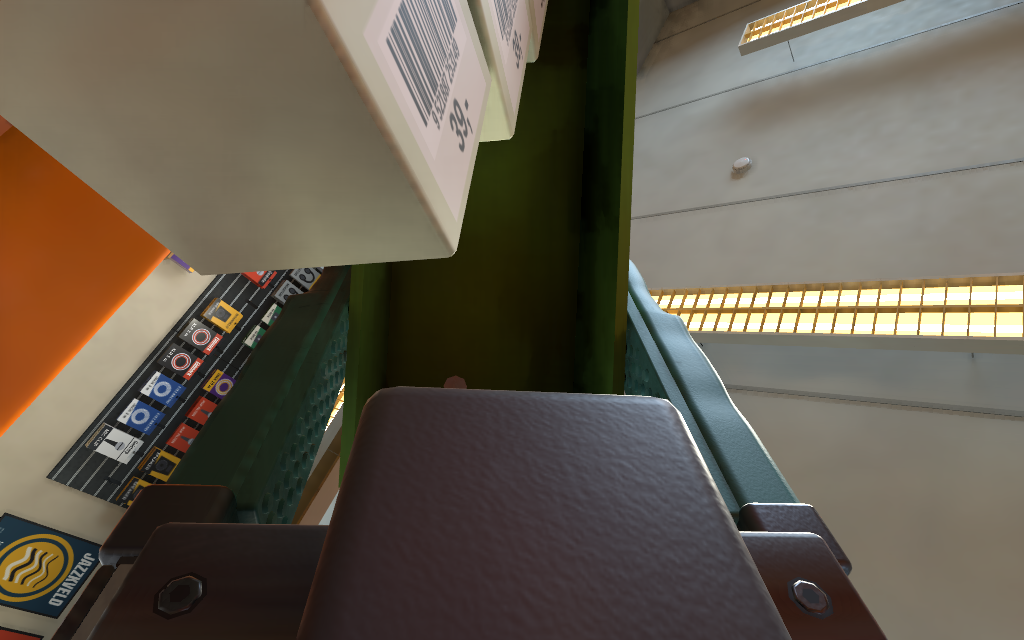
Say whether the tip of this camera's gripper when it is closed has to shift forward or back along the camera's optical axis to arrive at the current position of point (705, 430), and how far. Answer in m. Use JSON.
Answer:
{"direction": "back", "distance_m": 0.071}

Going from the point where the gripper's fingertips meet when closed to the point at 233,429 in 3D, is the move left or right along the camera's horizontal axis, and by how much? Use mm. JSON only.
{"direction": "left", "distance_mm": 38}

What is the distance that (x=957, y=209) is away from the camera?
2.212m

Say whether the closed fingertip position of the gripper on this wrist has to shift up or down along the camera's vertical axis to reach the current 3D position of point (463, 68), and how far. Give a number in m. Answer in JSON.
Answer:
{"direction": "up", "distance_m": 0.018}

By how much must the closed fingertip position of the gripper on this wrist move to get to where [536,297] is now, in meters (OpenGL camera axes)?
(0.016, -0.008, -0.010)

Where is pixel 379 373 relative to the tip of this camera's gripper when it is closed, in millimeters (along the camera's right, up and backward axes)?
(-32, -32, 9)

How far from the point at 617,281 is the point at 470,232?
0.063 meters

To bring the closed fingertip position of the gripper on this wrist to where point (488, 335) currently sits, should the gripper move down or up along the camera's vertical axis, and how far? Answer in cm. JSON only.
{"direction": "down", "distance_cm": 2.1}

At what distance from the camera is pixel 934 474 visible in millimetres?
1709

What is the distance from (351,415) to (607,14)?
0.447 feet

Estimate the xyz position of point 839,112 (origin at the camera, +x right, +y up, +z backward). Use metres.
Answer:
(1.857, 1.176, -2.965)

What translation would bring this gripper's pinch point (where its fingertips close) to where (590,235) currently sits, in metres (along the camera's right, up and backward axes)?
(0.032, 0.011, 0.004)

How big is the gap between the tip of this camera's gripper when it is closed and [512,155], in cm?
4.3

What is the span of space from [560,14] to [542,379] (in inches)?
4.99

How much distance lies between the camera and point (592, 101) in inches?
6.73

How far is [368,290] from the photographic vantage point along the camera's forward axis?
13.4 cm

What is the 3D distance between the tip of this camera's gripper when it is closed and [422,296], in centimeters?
2.4

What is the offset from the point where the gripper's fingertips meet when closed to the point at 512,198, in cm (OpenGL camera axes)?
(0.8, 2.6, -1.1)

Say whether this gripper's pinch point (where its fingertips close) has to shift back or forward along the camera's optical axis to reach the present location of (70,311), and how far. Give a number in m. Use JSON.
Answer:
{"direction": "forward", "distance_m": 0.123}

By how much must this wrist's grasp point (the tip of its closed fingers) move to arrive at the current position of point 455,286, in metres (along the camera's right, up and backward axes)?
(-0.011, -0.005, -0.008)
